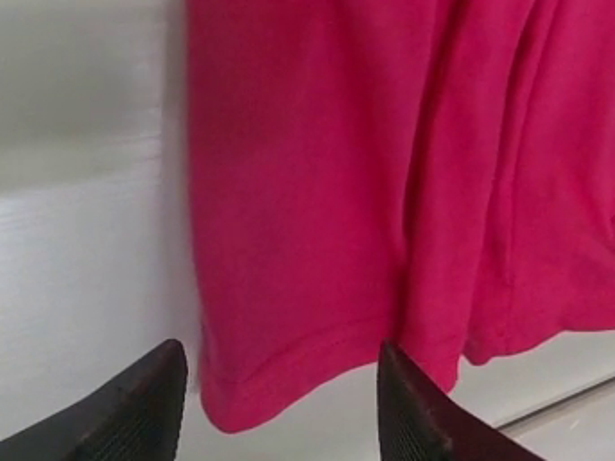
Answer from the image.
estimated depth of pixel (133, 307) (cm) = 20.1
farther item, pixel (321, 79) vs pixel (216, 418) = pixel (216, 418)
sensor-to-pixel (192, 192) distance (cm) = 18.7
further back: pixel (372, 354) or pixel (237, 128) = pixel (372, 354)
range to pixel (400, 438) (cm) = 10.6
